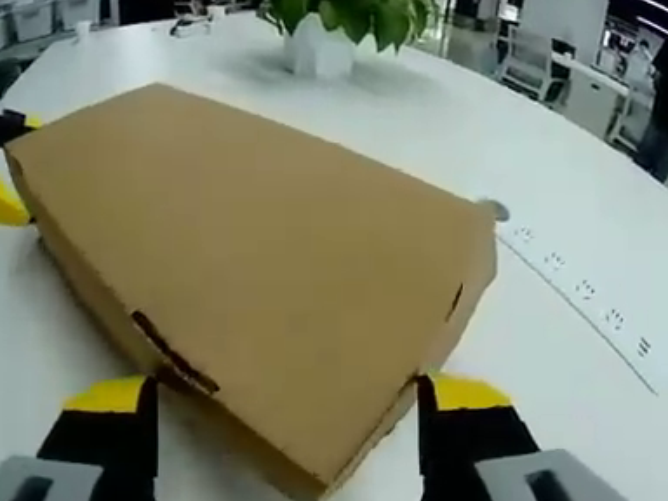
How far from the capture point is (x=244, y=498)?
141mm

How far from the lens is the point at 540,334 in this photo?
23.8 cm

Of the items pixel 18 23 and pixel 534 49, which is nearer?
pixel 18 23

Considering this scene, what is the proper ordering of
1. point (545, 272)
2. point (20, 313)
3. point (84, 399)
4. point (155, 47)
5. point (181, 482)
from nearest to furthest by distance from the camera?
1. point (84, 399)
2. point (181, 482)
3. point (20, 313)
4. point (545, 272)
5. point (155, 47)

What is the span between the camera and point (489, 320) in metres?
0.245

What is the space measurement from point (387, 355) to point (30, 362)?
8.36 inches

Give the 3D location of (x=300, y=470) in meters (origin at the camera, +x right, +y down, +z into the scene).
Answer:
(-0.007, 0.057, 0.082)

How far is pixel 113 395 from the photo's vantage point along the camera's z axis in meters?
0.084

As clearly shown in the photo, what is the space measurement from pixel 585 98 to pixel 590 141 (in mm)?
2233

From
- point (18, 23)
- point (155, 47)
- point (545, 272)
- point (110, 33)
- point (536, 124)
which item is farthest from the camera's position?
point (18, 23)

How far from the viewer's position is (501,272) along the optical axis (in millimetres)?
286

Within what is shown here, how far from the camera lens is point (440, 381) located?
101 millimetres

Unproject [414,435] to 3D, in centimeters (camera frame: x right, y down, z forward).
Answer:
(4.6, 10.1, 17.8)

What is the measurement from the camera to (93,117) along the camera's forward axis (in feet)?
0.700

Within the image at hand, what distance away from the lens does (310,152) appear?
19.5cm

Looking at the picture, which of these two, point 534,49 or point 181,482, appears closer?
point 181,482

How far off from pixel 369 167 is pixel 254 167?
5.9 cm

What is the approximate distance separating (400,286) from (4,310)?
0.264 meters

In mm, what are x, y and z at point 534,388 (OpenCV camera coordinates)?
(134, 92, 204)

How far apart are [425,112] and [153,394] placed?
1.870 ft

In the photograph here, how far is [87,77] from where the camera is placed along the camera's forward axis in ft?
1.926

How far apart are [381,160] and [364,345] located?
1.069 feet

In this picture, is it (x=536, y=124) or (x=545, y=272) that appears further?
(x=536, y=124)
